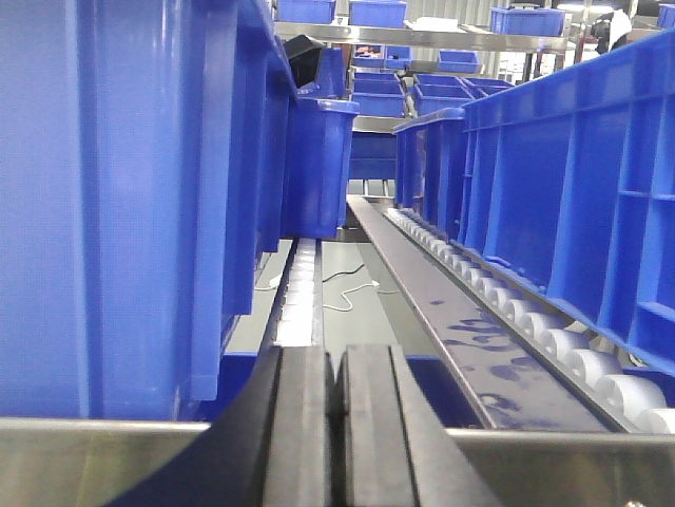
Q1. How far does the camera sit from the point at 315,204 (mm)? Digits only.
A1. 641

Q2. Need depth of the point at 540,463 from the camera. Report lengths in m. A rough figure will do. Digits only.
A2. 0.20

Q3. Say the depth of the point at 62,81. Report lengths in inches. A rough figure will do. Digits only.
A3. 7

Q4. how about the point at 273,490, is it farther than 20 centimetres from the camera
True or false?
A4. false

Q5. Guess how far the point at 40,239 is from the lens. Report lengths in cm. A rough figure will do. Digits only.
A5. 18

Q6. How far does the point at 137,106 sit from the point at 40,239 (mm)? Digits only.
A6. 55

